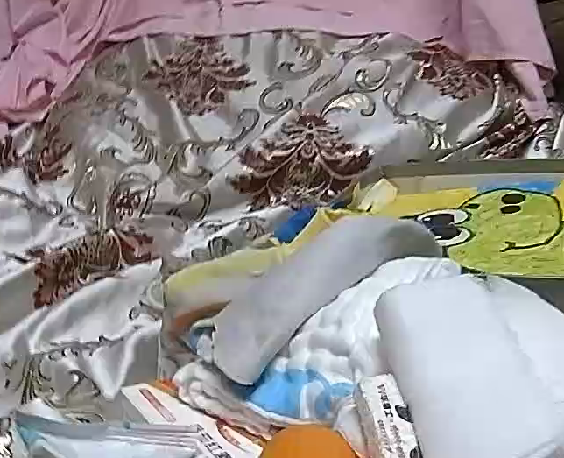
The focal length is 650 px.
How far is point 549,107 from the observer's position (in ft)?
2.99

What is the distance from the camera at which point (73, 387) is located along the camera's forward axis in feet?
1.22

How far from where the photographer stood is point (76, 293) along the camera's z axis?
505mm

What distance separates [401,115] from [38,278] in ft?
1.68

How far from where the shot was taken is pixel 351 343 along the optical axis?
0.27 metres

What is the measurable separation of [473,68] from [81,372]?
0.73 m

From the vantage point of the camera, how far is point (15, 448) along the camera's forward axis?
0.988 ft

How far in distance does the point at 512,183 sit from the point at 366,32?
1.499ft

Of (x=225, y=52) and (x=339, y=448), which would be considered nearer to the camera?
(x=339, y=448)

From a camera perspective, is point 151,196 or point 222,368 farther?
point 151,196

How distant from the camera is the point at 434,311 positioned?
24.6 cm

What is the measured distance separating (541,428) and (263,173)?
1.846 feet

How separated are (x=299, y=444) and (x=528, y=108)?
2.570ft

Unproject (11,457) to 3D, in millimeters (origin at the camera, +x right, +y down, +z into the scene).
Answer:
(-141, 110, 298)

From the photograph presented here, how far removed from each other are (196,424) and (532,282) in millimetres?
238

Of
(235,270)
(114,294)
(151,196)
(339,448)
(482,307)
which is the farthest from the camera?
(151,196)

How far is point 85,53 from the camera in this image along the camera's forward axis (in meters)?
1.14

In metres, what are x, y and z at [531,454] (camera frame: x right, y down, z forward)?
(0.087, 0.077, 0.205)

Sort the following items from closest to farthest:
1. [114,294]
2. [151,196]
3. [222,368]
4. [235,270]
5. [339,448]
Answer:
[339,448]
[222,368]
[235,270]
[114,294]
[151,196]

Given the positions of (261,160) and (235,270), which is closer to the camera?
(235,270)

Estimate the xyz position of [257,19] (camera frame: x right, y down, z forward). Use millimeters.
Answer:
(-44, -332, 990)

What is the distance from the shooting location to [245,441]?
0.28m

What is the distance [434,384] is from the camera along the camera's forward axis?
22.7 centimetres
